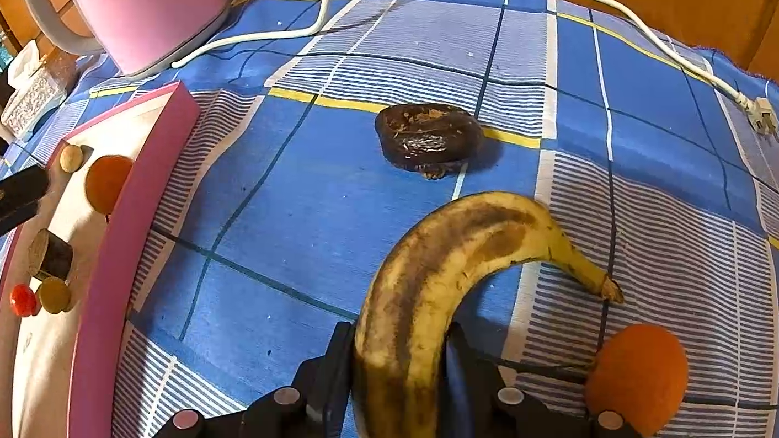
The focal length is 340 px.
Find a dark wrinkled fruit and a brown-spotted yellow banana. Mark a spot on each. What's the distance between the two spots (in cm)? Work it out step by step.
Dark wrinkled fruit: at (430, 138), depth ≈ 13.4 cm
Brown-spotted yellow banana: at (485, 233), depth ≈ 11.9 cm
Difference in the image plane ≈ 4.3 cm
Depth difference = 13.4 - 11.9 = 1.5 cm
Total distance = √(difference in the image plane² + depth difference²) = √(4.3² + 1.5²) = 4.6 cm
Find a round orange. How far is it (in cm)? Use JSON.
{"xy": [639, 377], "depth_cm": 8.0}
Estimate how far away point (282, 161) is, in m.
0.168
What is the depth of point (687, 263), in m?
0.123
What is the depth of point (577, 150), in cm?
15.5
